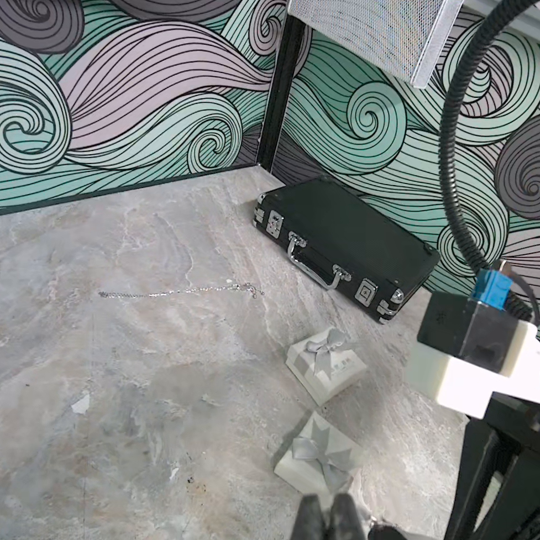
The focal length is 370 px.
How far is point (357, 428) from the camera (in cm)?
44.8
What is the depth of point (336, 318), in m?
0.572
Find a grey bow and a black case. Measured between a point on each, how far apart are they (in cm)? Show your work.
Grey bow: pixel (335, 342), depth ≈ 47.1 cm
Black case: pixel (365, 257), depth ≈ 59.7 cm
Gap across the image ≈ 12.4 cm
Depth gap = 59.7 - 47.1 = 12.6 cm
Distance = √(gap across the image² + depth gap²) = √(12.4² + 12.6²) = 17.7 cm
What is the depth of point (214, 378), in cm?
43.2
